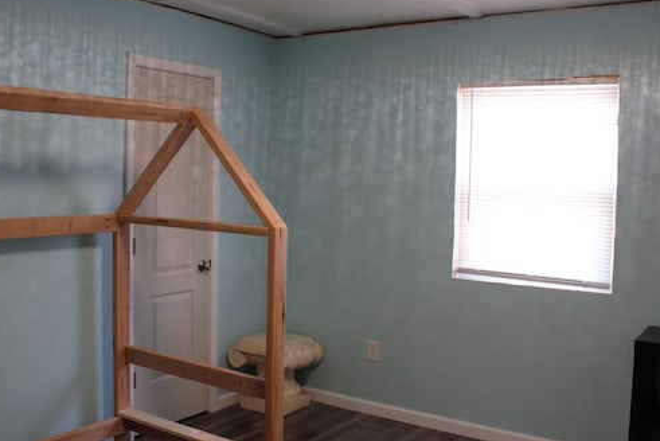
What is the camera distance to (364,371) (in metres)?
4.36

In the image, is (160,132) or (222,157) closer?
(222,157)

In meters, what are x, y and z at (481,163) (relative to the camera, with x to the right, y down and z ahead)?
(0.80, -0.30, 3.99)

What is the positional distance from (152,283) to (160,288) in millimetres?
66

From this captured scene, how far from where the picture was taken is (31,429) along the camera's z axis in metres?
3.25

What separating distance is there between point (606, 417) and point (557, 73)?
1680 millimetres

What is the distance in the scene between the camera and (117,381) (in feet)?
11.3

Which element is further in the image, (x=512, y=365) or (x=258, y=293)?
(x=258, y=293)

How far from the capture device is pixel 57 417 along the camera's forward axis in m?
3.36

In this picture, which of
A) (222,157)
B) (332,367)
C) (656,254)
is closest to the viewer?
(222,157)

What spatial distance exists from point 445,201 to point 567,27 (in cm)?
105

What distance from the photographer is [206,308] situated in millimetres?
4213

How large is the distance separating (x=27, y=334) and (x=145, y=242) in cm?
81

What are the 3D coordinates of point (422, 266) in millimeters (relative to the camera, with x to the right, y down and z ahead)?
(508, 254, 4117)

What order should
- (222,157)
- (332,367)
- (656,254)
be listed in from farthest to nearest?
(332,367) → (656,254) → (222,157)

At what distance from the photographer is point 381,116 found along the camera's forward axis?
422 centimetres

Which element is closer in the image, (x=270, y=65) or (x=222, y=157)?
(x=222, y=157)

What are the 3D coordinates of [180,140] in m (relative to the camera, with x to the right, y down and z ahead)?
(-0.65, -0.35, 3.26)

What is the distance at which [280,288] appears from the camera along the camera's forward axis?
9.18ft

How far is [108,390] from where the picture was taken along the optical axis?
141 inches

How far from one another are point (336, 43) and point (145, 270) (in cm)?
170

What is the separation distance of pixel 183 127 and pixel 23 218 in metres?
0.76

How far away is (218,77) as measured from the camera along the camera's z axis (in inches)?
163
